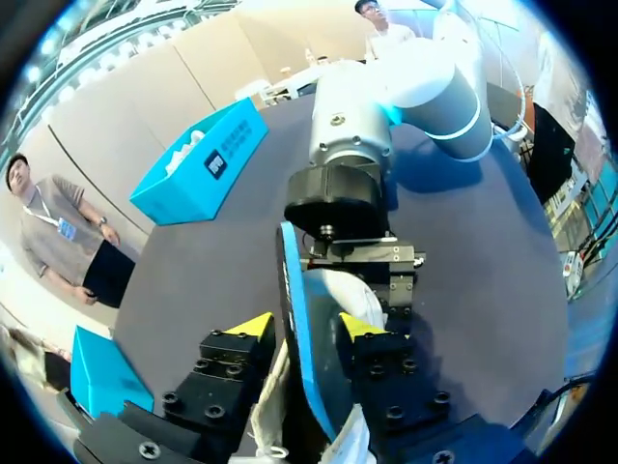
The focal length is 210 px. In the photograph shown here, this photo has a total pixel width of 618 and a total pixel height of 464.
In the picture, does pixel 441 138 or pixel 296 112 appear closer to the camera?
pixel 441 138

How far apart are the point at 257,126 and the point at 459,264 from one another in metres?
0.598

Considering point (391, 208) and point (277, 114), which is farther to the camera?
point (277, 114)

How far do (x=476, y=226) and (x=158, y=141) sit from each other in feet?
7.108

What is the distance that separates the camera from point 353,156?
0.176 metres

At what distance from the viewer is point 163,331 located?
0.949 feet

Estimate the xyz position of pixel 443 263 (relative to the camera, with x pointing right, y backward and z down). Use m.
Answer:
(0.162, -0.203, 0.032)

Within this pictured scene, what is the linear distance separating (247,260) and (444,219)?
0.296 meters

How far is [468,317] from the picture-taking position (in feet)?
0.516

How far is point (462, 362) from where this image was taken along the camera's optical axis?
0.134m

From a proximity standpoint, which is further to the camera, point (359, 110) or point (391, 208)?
point (391, 208)

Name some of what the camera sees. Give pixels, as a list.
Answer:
- insole (311,371)

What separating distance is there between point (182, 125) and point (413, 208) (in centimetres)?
220.8

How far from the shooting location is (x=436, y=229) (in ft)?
0.749

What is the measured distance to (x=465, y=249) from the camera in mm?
198

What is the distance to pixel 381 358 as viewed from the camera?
0.229ft

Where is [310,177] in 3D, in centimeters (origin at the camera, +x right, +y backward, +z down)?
(0.2, -12.6, -3.8)

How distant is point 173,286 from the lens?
0.343m
